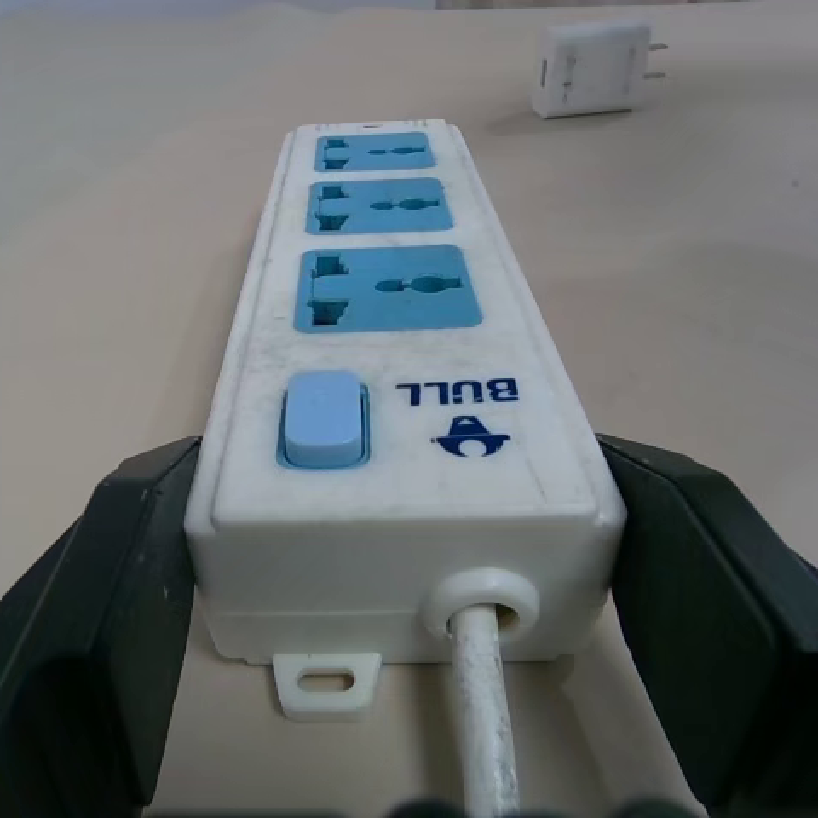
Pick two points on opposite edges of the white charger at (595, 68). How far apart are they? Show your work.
Real size ≈ 4.7 cm
Endpoints: (537, 72), (648, 66)
Size in the image = sqrt((648 - 537)^2 + (72 - 66)^2) = 111 px
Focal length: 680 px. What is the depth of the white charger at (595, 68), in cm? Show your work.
Depth = focal length * real size / size in the image = 680 * 4.7 / 111 = 28.8 cm
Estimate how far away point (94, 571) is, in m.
0.066
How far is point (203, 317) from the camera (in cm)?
19.0
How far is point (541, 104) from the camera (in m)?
0.302
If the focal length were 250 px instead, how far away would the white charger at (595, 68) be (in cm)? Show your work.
Depth = focal length * real size / size in the image = 250 * 4.7 / 111 = 10.6 cm
